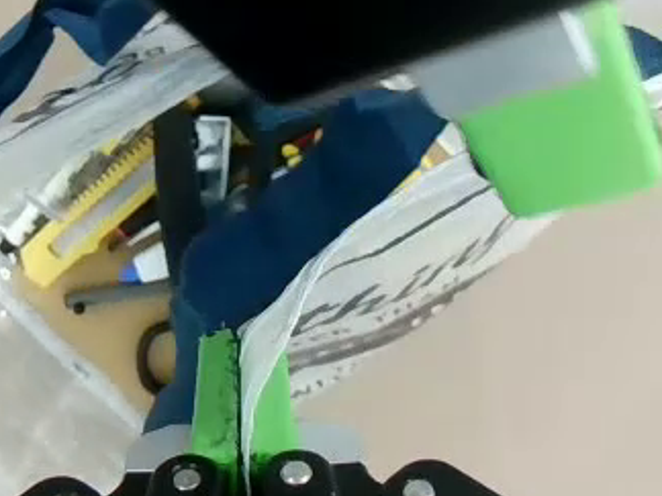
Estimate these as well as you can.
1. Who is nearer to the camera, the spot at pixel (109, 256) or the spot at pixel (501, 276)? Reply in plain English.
the spot at pixel (109, 256)
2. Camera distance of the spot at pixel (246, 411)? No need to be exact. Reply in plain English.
Roughly 12 cm from the viewpoint.
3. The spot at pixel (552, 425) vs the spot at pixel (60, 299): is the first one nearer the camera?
no
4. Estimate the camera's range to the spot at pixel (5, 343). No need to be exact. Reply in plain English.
The depth is 36 cm.
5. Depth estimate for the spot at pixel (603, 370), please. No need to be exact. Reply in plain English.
It's about 44 cm away.
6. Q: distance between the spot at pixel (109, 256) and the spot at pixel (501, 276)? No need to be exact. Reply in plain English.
It comes to 22 cm.
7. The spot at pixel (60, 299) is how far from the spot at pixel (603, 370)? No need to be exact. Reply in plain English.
They're about 32 cm apart.
